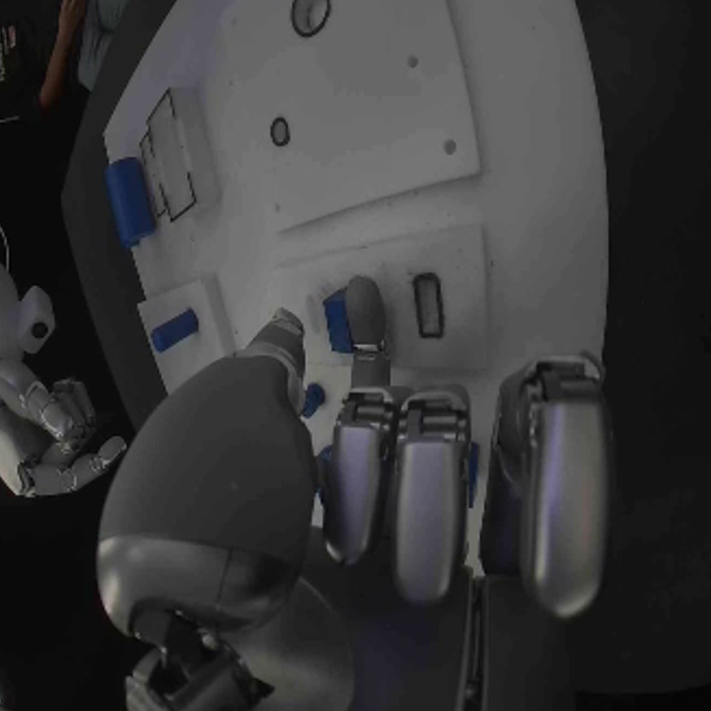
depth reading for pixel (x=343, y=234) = 5.7 inches.
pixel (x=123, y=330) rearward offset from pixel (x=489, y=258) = 9.9 inches.
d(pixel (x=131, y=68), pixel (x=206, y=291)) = 7.9 inches.
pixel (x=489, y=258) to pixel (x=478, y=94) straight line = 2.1 inches.
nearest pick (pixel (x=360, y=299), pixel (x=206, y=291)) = Pixel (x=360, y=299).
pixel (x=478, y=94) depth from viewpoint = 3.8 inches.
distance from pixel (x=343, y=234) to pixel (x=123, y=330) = 16.6 inches.
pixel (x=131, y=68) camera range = 6.8 inches.
